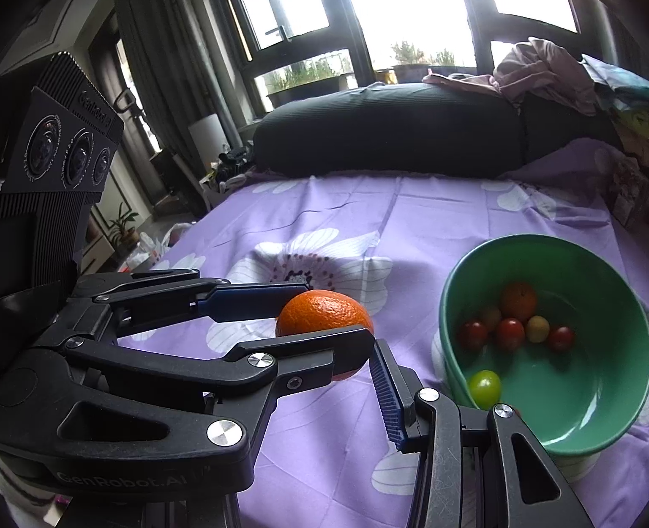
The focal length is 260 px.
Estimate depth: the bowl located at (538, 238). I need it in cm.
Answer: 19.0 centimeters
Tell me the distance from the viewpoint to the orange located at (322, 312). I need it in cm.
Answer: 10.8 centimeters
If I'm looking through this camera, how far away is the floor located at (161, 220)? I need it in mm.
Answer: 2098 millimeters
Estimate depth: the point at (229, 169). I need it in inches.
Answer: 29.7 inches
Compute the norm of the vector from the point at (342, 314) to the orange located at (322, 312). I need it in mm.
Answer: 9 millimeters
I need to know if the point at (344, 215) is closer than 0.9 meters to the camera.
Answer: Yes
